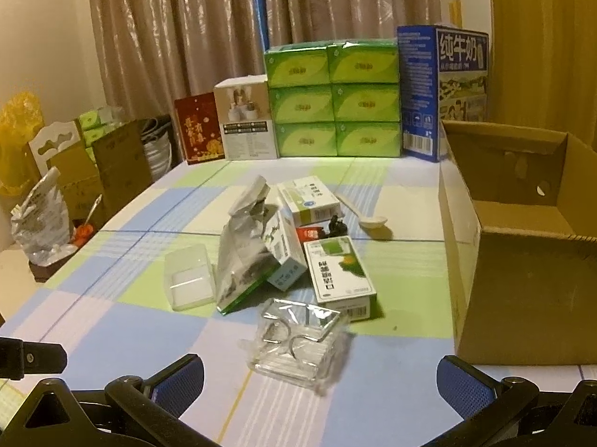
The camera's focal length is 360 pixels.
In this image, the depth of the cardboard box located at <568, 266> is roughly 0.203 m.
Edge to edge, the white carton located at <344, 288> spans 0.054 m.
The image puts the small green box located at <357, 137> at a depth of 0.693 m.
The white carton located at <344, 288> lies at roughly 0.336 m from the camera.
